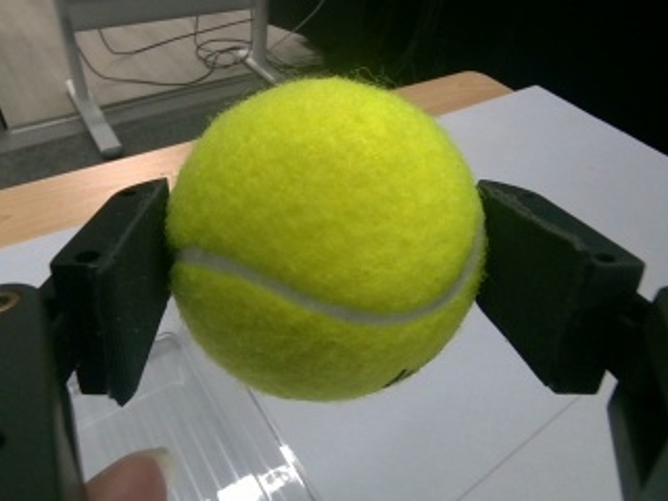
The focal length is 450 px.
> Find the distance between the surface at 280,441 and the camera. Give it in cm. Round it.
25 cm.
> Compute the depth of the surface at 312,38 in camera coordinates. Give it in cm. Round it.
227 cm.
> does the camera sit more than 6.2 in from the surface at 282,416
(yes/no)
Yes.
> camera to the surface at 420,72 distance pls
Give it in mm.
1636 mm.
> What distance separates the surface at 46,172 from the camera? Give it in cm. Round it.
140 cm.
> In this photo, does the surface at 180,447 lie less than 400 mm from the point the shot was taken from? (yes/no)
Yes.
